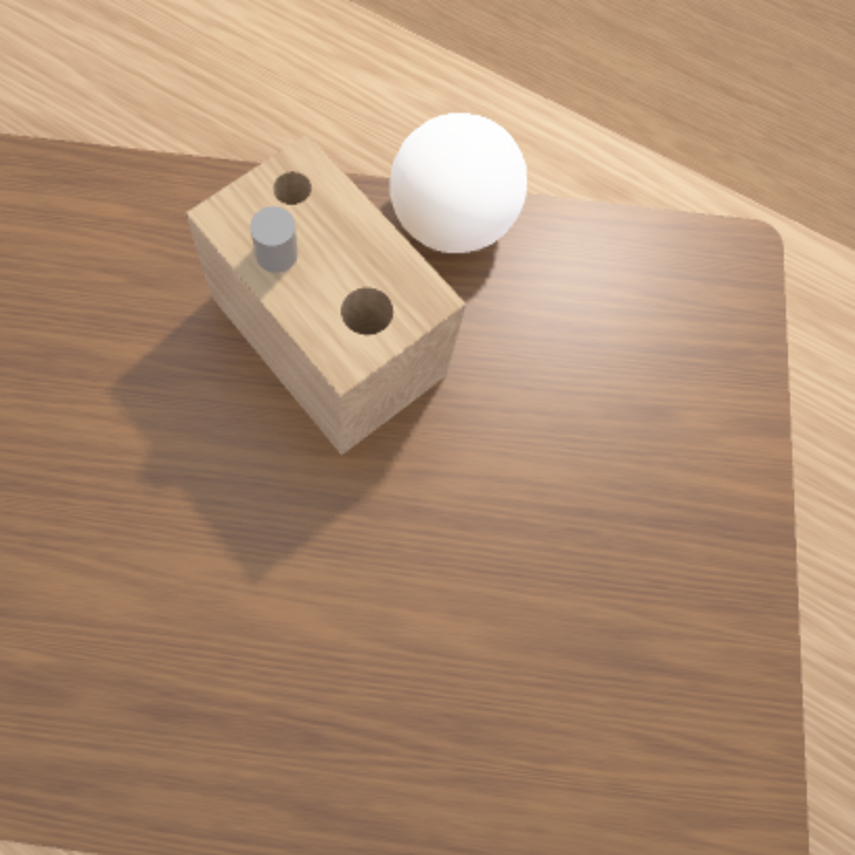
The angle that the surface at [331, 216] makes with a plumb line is 90 degrees.
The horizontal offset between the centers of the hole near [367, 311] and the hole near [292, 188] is 6.7 centimeters.
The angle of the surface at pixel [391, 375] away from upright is 0 degrees.
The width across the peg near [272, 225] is 1.8 centimeters.
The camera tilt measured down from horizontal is 71 degrees.
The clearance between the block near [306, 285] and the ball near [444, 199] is 2.6 centimeters.
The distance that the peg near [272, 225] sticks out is 2.2 centimeters.
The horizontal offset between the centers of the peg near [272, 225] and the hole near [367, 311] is 4.6 centimeters.
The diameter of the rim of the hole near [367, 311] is 2.2 centimeters.
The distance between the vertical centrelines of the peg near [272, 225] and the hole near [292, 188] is 3.3 centimeters.
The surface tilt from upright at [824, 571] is 90 degrees.
